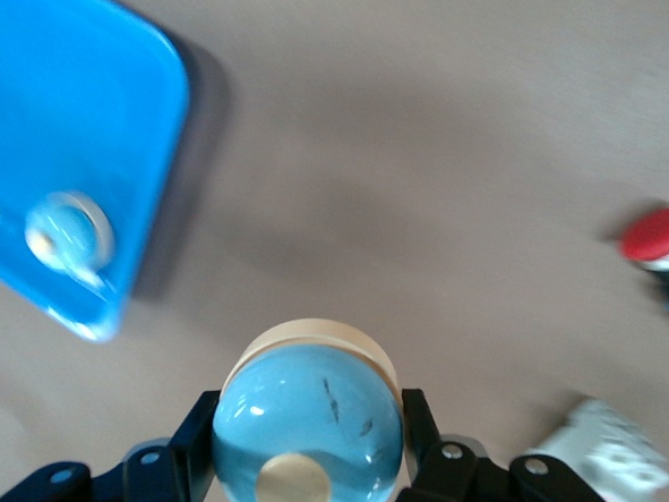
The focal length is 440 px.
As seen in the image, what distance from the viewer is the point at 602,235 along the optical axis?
25.1 centimetres

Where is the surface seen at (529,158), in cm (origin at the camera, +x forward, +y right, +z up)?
(25.1, 11.3, 5.4)

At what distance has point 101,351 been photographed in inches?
16.68

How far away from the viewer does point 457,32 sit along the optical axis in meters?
0.244

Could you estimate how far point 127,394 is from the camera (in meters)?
0.431

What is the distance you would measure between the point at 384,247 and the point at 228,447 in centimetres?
19.5

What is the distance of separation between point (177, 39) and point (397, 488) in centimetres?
31.7

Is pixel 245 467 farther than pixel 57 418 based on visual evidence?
No

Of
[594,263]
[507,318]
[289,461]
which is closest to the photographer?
[289,461]

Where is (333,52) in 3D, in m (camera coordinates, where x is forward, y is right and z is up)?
(0.269, -0.001, 0.122)

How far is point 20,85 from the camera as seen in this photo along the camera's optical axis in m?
0.351

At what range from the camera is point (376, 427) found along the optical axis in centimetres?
12.1

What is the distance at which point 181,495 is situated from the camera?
93 mm

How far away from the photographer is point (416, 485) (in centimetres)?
9.4

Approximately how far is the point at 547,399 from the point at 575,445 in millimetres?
32

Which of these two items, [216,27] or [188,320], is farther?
[188,320]

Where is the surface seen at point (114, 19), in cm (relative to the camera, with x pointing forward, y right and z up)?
(27.7, -14.0, 14.7)

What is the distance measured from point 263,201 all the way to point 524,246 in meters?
0.178

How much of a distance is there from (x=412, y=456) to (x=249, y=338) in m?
0.249

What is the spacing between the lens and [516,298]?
27.8 centimetres

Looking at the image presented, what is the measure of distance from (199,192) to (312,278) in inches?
4.23

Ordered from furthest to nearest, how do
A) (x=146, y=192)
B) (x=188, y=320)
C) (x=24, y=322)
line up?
(x=24, y=322) → (x=188, y=320) → (x=146, y=192)

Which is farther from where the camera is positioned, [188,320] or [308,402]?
[188,320]
